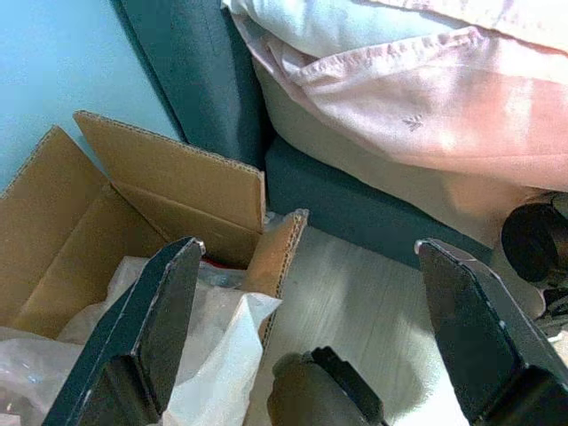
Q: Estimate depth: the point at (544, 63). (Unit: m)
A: 0.240m
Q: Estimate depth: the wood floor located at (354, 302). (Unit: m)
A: 0.658m
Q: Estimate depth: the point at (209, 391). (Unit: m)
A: 0.192m
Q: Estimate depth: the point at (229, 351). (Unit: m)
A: 0.202m
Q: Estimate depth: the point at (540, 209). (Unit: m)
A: 0.345m
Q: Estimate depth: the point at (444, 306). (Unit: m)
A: 0.092m
